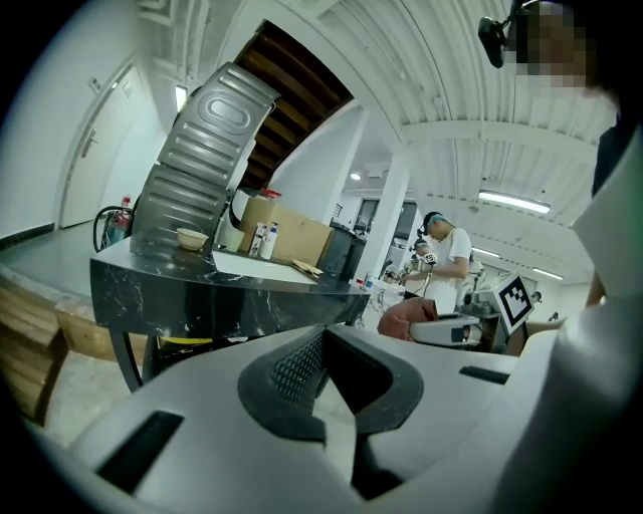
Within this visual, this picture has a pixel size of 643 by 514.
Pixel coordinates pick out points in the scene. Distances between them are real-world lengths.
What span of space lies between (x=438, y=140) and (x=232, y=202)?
2795 millimetres

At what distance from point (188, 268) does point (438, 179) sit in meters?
3.483

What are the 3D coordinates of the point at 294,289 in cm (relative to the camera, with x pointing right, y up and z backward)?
(-8.5, -11.2, -46.5)

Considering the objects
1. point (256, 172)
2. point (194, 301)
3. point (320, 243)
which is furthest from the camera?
point (256, 172)

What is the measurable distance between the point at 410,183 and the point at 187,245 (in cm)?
320.6

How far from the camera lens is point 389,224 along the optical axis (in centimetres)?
181.8

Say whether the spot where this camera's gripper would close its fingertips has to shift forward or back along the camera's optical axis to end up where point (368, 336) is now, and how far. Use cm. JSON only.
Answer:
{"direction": "back", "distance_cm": 1.9}

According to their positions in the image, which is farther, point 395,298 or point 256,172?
point 256,172

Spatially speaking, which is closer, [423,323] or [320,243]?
[423,323]

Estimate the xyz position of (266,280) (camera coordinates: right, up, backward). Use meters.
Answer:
(-0.170, -0.083, -0.450)

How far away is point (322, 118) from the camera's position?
155.1 centimetres

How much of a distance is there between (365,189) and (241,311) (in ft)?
15.736

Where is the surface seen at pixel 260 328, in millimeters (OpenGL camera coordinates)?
(-175, -215, -392)

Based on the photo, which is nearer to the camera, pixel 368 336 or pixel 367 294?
pixel 368 336

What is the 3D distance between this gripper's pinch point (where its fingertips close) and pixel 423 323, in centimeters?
15.3

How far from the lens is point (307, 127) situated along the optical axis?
167.8 centimetres

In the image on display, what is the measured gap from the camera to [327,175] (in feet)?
4.911

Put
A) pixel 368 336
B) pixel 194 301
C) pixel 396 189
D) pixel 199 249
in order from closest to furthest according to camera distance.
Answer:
1. pixel 368 336
2. pixel 194 301
3. pixel 199 249
4. pixel 396 189

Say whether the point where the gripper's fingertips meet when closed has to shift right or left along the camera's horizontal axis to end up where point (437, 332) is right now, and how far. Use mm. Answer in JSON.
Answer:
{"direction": "right", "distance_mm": 146}

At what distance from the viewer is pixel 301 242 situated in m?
1.050

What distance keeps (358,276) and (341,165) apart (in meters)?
1.359

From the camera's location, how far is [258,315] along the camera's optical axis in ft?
1.237

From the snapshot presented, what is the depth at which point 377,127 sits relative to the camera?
1.510m

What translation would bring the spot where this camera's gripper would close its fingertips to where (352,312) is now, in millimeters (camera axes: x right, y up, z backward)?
(144, -243, -615)

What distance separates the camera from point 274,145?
1.890 meters

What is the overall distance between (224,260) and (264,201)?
547mm

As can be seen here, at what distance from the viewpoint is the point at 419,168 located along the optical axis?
221.4cm
